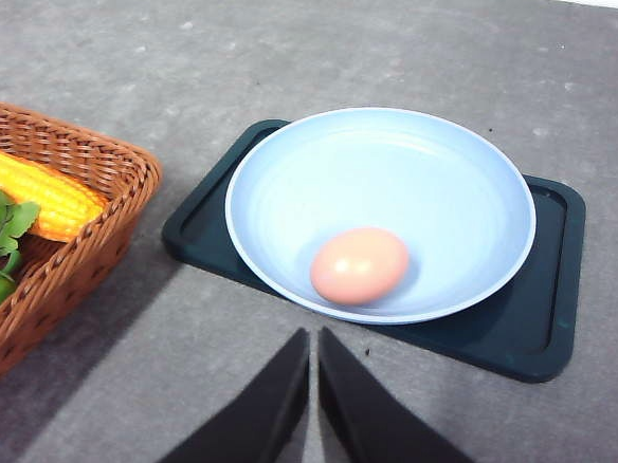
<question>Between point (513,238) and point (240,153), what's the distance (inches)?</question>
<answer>8.5 in</answer>
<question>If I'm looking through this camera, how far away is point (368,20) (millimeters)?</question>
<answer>561 mm</answer>
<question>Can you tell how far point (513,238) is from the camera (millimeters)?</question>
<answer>295 mm</answer>
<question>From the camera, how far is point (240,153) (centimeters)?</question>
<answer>39.1 cm</answer>
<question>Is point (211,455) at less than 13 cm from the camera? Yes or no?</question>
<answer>yes</answer>
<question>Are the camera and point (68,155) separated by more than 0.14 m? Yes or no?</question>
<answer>yes</answer>
